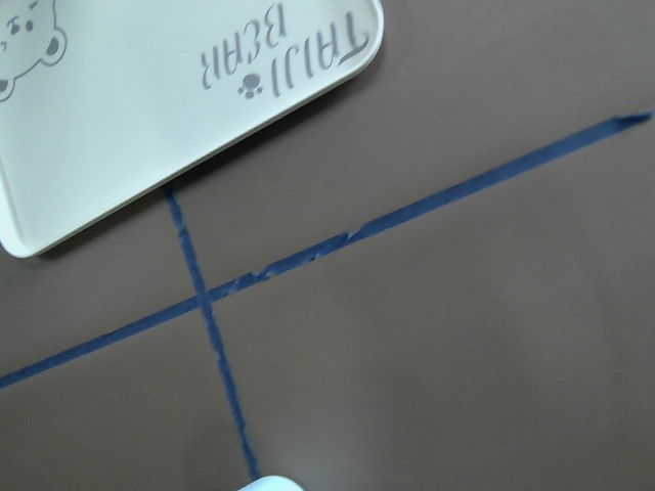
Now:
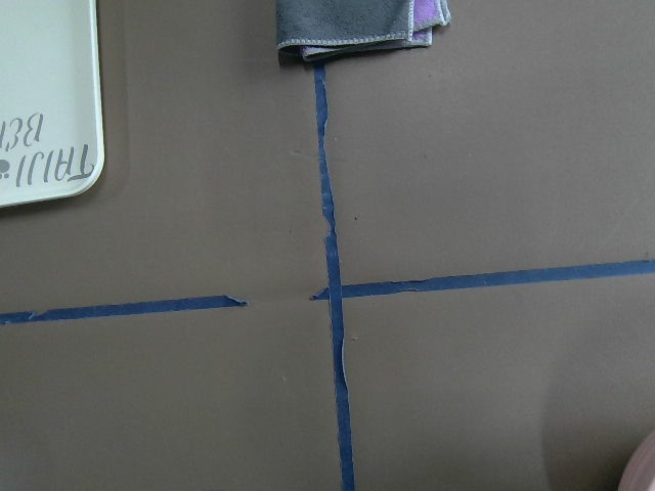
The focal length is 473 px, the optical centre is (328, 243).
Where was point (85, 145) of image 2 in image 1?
[348, 14]
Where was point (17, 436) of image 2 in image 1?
[378, 382]
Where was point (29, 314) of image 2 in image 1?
[344, 236]
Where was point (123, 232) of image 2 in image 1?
[434, 95]
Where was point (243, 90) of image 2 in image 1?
out of view
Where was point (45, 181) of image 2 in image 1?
[310, 76]
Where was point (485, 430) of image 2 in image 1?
out of view
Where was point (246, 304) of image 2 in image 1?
[648, 117]
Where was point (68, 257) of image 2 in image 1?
[370, 151]
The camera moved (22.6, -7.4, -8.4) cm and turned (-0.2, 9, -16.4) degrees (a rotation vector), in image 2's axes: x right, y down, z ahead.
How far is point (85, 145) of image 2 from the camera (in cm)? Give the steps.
In image 1: (348, 14)
Lens distortion: small
Corrected for the turn = (348, 14) rotated by (0.2, -9, 16.4) degrees = (339, 18)
Disparity in x = 339 − 85 = 254 px
Pixels from centre = 339 − 328 = 11 px
Depth = (focal length × move right − pixels from centre × move ahead) ÷ disparity = (473 × 22.6 − 11 × (-8.4)) ÷ 254 = (10689.8 − (-92.4)) ÷ 254 = 10782.2 ÷ 254 = 42.4 cm
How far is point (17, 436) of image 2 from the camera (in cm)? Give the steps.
In image 1: (378, 382)
Lens distortion: small
Corrected for the turn = (378, 382) rotated by (0.2, -9, 16.4) degrees = (263, 378)
Disparity in x = 263 − 17 = 246 px
Pixels from centre = 263 − 328 = -65 px
Depth = (focal length × move right − pixels from centre × move ahead) ÷ disparity = (473 × 22.6 − (-65) × (-8.4)) ÷ 246 = (10689.8 − 546) ÷ 246 = 10143.8 ÷ 246 = 41.2 cm
